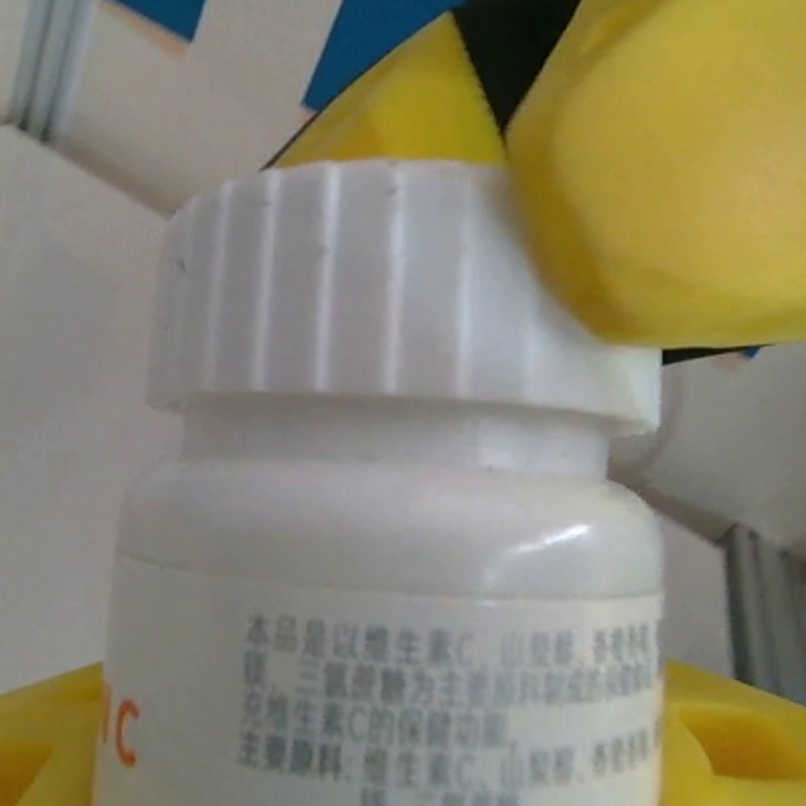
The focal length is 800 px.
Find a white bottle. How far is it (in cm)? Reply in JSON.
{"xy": [381, 665], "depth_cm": 4.8}
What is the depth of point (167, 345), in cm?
6.3
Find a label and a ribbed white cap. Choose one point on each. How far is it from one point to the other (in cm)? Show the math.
Label: pixel (290, 730), depth ≈ 4.8 cm
Ribbed white cap: pixel (371, 276), depth ≈ 5.3 cm
Difference across the image ≈ 2.8 cm
Depth difference = 5.3 - 4.8 = 0.5 cm
Straight-line distance = sqrt(difference across the image^2 + depth difference^2) = sqrt(2.8^2 + 0.5^2) = 2.8 cm
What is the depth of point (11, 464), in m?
0.401
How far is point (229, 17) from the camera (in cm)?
66.8
